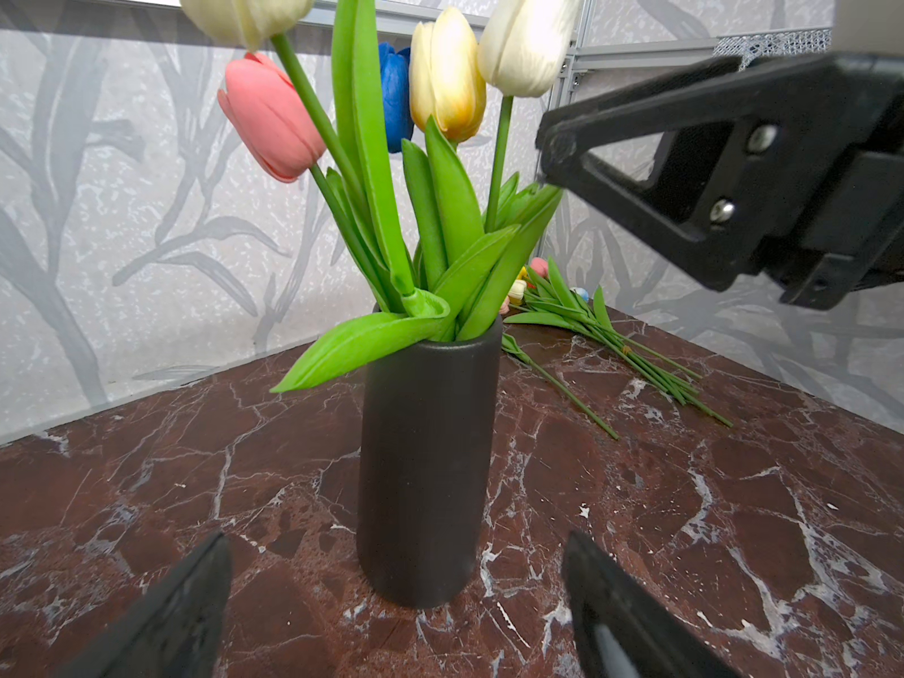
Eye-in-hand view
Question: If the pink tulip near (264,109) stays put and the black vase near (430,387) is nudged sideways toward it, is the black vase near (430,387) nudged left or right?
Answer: left

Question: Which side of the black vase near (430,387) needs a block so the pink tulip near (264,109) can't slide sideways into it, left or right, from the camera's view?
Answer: left

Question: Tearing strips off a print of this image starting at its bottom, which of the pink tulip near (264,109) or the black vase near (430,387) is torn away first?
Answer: the black vase

